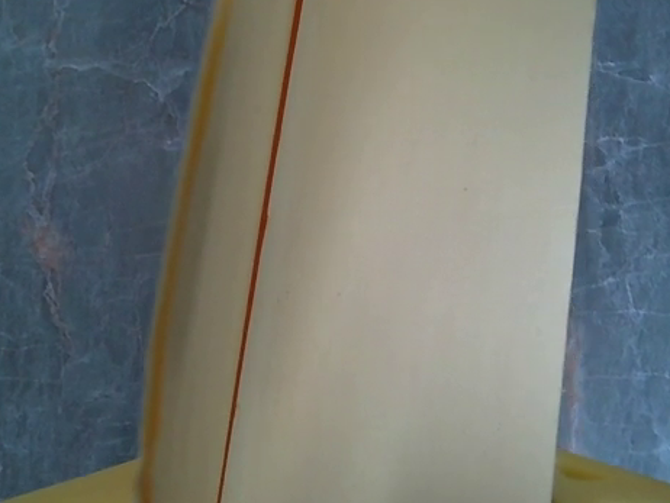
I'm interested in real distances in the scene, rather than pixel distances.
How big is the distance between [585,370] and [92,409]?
15.0 cm

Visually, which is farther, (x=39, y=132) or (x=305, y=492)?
(x=39, y=132)

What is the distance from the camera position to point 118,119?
19.2cm

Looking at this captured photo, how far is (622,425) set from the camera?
160mm

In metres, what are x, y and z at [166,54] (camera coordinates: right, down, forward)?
(-0.056, -0.066, 0.193)

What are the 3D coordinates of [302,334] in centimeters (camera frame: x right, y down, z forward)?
(-0.4, 0.9, 6.4)

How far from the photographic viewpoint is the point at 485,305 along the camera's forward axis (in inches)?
2.64

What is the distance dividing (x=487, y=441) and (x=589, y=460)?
24 mm

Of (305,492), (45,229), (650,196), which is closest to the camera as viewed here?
(305,492)

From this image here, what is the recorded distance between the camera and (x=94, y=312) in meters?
0.183

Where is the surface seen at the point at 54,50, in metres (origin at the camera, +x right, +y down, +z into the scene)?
(-0.096, -0.069, 0.198)

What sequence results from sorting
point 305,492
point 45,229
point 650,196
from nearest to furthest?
point 305,492 → point 650,196 → point 45,229

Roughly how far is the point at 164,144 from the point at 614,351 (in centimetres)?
15.4

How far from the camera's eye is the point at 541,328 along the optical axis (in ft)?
0.222

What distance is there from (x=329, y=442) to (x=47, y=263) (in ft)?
0.511

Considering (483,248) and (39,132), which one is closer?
(483,248)

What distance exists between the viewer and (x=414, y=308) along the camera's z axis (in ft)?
0.217

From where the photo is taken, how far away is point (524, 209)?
0.224 feet

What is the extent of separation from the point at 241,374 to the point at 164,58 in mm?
158

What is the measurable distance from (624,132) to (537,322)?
13.0cm

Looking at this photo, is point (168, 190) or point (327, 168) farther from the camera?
point (168, 190)

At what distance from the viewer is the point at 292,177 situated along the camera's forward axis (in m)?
0.065

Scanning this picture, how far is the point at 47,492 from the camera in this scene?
0.073 metres
